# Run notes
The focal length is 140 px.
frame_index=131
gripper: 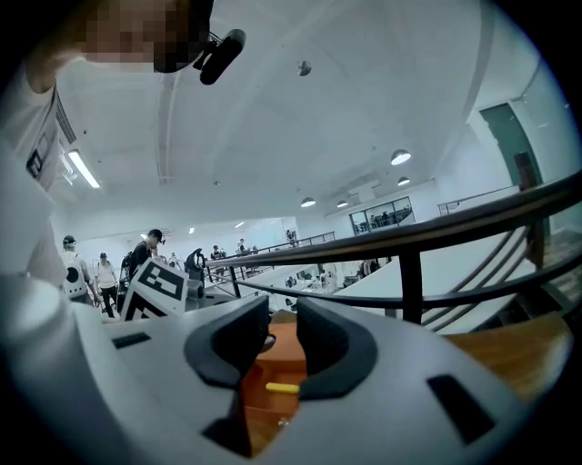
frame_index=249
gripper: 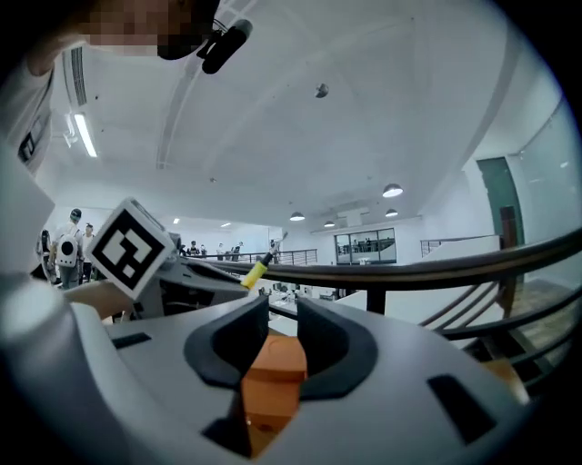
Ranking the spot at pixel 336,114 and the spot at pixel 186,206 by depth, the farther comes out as the spot at pixel 186,206.
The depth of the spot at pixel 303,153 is 3.10 m.
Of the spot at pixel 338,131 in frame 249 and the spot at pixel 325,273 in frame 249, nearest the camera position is the spot at pixel 325,273 in frame 249.
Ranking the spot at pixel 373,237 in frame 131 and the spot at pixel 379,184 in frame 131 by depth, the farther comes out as the spot at pixel 379,184 in frame 131.
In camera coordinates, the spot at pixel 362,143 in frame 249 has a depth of 2.65 m.
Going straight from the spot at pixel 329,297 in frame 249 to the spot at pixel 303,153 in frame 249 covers 6.84 m.
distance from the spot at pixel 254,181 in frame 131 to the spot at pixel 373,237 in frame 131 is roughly 4.61 m
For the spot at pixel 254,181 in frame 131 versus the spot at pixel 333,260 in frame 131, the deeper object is the spot at pixel 254,181 in frame 131.
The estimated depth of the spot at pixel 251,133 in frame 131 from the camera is 2.52 m.
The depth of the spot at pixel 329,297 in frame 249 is 6.76 m.
